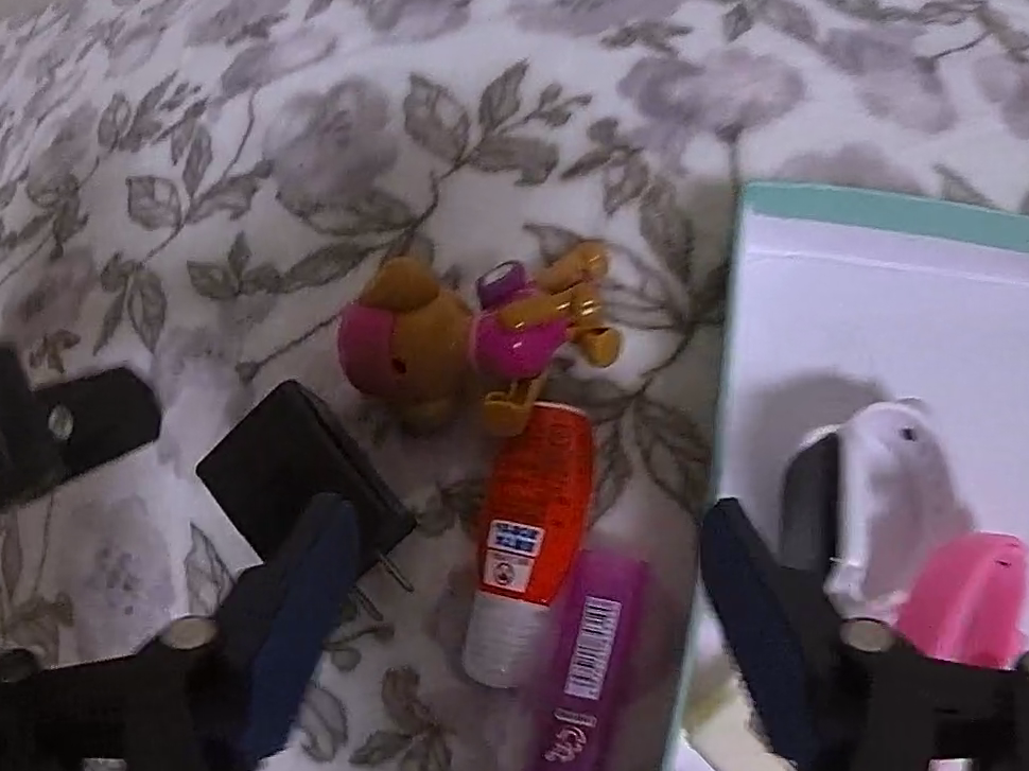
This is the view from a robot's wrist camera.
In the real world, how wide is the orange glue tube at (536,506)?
2.5 cm.
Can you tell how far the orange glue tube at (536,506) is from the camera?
16.2 cm.
